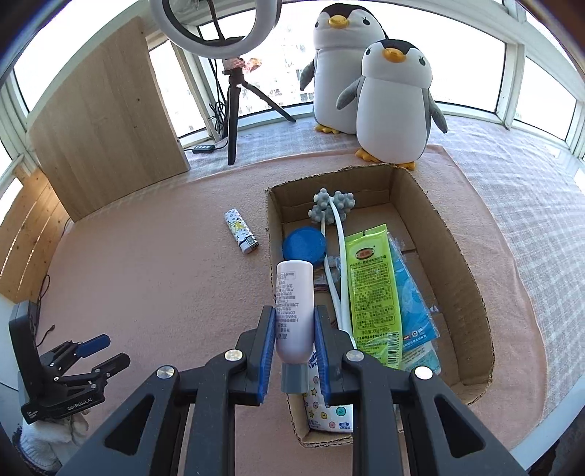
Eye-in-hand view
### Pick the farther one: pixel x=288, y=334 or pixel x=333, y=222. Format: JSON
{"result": "pixel x=333, y=222"}

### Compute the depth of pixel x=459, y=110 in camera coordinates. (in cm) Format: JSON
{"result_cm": 42.5}

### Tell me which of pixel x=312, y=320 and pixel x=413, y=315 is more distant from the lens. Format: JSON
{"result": "pixel x=413, y=315"}

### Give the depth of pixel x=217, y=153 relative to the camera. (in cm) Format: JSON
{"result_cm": 45.8}

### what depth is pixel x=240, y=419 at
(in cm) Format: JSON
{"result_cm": 18.1}

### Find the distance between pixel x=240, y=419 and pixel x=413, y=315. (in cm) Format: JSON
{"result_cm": 19.5}

